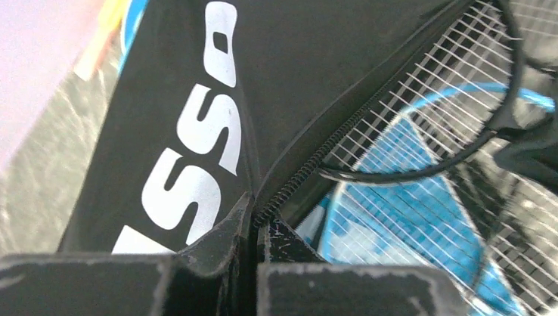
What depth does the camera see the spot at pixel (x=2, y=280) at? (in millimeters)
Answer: roughly 32 mm
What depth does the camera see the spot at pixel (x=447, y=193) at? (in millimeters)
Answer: roughly 294 mm
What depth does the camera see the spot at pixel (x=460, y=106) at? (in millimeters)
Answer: roughly 298 mm
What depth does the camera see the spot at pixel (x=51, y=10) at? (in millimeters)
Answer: roughly 360 mm
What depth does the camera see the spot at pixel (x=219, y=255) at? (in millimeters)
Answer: roughly 79 mm
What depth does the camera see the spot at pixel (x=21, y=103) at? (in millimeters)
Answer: roughly 414 mm
